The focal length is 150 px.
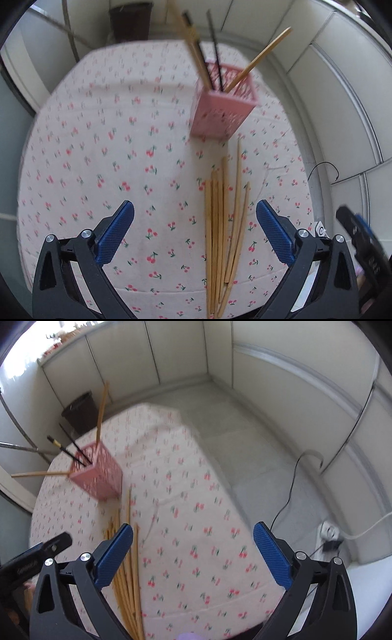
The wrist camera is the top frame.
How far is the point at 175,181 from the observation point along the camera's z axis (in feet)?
0.71

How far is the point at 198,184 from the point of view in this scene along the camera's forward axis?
221 mm

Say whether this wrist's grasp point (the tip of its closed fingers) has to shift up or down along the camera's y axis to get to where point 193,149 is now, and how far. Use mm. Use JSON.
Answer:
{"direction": "up", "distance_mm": 52}

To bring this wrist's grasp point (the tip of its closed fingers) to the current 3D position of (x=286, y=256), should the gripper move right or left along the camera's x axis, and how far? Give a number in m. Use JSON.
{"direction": "right", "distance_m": 0.049}

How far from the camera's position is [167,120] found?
0.25 meters

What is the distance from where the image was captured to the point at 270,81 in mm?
810

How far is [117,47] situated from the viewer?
299 mm

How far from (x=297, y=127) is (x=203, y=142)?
0.75m

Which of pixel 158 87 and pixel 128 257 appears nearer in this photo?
pixel 128 257

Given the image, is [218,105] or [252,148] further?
[252,148]

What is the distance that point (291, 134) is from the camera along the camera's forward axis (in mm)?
303

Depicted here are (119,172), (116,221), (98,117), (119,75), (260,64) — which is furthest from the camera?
(260,64)

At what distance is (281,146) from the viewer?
0.28 metres

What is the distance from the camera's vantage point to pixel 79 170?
18.8 cm

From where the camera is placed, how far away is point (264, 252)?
0.20 meters

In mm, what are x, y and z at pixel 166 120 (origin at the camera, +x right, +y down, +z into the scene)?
(-51, -69, 249)

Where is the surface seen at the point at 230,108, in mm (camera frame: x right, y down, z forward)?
(42, -63, 173)

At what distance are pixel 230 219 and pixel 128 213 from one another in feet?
0.53

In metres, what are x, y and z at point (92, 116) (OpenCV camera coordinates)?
(-0.192, -0.081, 0.223)

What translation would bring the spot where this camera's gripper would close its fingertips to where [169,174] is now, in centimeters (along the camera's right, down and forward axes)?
(-3.8, -1.3, 8.7)

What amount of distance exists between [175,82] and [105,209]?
261 millimetres

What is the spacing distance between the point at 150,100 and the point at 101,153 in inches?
4.98

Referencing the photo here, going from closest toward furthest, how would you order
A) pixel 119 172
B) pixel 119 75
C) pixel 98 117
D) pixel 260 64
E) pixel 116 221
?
pixel 116 221 < pixel 119 172 < pixel 98 117 < pixel 119 75 < pixel 260 64

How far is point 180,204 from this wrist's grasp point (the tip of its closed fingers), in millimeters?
84

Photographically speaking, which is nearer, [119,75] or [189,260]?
[189,260]

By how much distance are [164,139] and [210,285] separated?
9.48 inches

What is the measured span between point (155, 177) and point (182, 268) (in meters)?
0.14
